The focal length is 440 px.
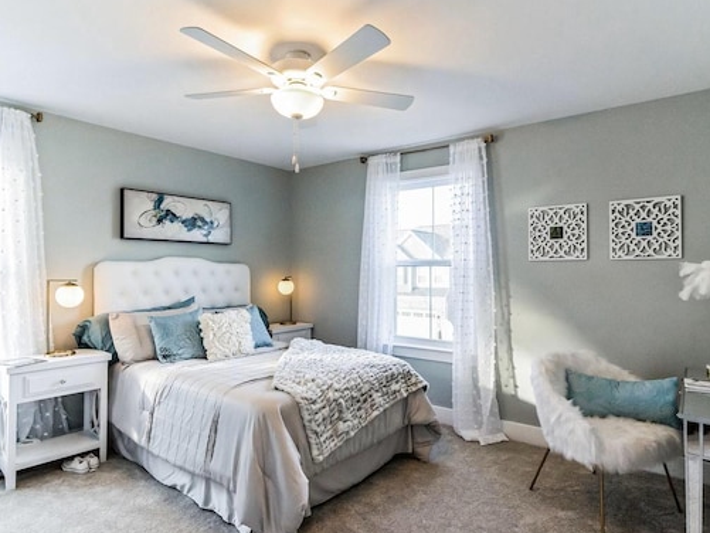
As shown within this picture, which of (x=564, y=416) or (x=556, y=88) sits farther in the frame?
(x=556, y=88)

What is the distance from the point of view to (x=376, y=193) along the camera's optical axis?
14.0ft

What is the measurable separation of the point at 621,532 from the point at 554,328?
1.44 meters

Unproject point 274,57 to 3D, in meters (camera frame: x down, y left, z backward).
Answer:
(-1.10, 0.42, -2.39)

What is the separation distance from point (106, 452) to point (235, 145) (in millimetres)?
2722

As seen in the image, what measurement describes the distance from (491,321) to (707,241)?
1535 mm

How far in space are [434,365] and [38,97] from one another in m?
3.62

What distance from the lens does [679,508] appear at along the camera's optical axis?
7.91ft

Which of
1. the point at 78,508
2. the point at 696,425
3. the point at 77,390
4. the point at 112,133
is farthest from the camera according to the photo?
the point at 112,133

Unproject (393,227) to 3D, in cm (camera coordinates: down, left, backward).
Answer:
(-37, -37, -422)

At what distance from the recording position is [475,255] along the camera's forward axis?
11.9 feet

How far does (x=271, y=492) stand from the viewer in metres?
2.19

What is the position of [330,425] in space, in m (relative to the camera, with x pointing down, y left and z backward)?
(0.90, 0.13, -2.49)

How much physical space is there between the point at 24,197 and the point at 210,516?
248cm

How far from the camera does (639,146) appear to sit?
2965 mm

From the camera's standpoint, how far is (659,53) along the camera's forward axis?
7.59 ft

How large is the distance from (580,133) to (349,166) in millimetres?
2225

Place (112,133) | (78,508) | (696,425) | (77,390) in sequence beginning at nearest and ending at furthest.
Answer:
(696,425), (78,508), (77,390), (112,133)

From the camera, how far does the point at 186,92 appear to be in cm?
297

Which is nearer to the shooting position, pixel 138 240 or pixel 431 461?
pixel 431 461

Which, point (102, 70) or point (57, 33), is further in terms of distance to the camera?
point (102, 70)

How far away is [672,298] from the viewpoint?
2.85 m

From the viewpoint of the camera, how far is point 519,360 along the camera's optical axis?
3506mm
